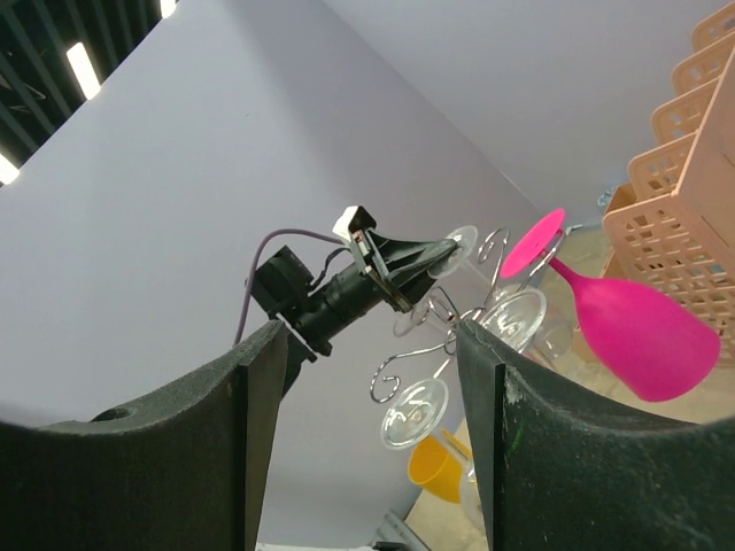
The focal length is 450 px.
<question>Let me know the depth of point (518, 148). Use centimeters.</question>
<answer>93.6 centimeters or so.</answer>
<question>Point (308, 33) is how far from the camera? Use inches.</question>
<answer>Somewhere near 35.0 inches.</answer>
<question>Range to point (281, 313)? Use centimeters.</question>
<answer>About 52.2 centimeters.</answer>
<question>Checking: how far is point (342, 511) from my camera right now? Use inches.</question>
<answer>It's 33.9 inches away.</answer>
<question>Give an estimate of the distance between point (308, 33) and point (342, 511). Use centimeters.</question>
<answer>The distance is about 93.7 centimeters.</answer>
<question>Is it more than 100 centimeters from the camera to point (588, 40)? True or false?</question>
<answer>False.</answer>
